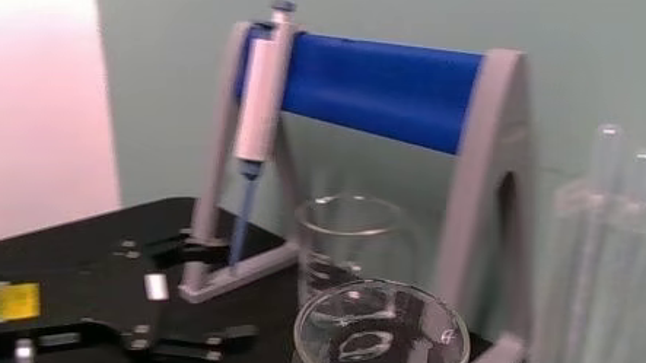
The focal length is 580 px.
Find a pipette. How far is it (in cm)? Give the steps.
Position in the image: (270, 54)
Endpoints: (237, 133), (273, 139)
Size in pixels = √((273 − 237)² + (139 − 133)²) = 36 px
Physical size ≈ 3.2 cm
Depth = focal length × physical size ÷ size in pixels = 580 × 3.2 ÷ 36 = 51.6 cm
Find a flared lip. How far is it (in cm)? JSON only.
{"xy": [390, 207], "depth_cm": 52.6}
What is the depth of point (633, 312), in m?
0.428
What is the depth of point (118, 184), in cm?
108.1
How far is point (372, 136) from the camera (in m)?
0.587
